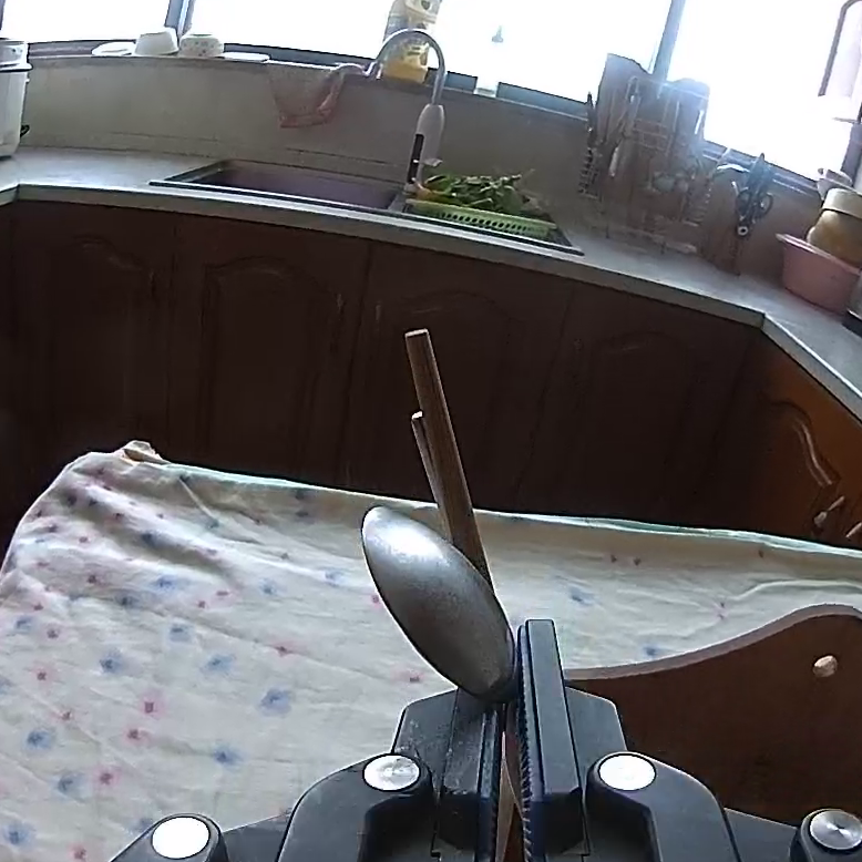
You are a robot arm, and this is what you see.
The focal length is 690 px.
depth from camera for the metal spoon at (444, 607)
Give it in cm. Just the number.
9.2
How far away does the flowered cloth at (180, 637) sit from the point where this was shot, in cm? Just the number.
31.9
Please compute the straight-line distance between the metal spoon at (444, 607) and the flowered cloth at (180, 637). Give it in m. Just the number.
0.284
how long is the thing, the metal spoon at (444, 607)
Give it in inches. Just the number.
1.3
